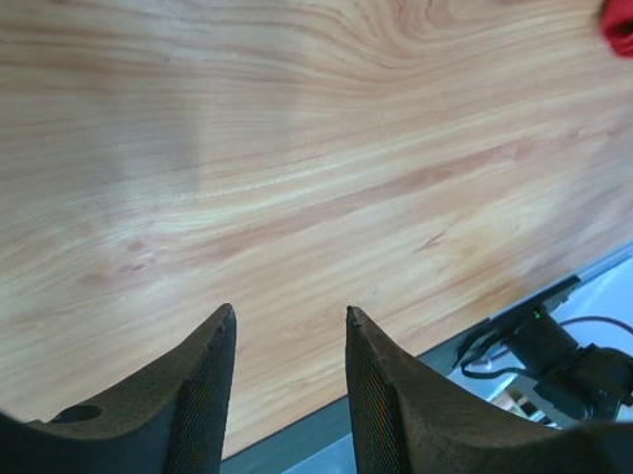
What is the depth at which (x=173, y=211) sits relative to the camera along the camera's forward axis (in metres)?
0.170

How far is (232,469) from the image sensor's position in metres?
0.421

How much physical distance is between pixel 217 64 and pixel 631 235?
694 millimetres

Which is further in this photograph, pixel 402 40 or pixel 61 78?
pixel 402 40

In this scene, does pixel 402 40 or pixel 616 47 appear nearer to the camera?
pixel 402 40

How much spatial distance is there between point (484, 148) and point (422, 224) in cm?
5.3

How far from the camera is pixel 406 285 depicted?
346 millimetres

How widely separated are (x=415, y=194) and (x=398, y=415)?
19.2cm

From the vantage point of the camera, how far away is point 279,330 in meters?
0.284

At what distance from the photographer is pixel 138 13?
0.387 feet

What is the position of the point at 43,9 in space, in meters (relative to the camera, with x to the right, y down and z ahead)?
(-0.058, -0.049, 0.106)

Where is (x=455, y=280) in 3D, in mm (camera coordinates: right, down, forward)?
(107, 34, 396)

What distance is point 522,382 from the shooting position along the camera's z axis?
1.992 feet

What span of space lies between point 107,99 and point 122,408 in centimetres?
8.6

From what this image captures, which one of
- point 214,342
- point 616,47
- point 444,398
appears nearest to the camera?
point 444,398

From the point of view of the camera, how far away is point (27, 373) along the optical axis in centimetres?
18.6

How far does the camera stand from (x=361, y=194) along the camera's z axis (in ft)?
0.753

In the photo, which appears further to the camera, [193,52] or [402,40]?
[402,40]

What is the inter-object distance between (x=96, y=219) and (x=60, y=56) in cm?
5.4

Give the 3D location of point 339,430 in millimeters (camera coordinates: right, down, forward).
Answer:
(23, 201, 521)

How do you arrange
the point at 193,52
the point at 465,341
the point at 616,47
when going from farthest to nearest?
the point at 465,341 → the point at 616,47 → the point at 193,52

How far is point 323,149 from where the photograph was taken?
192 millimetres
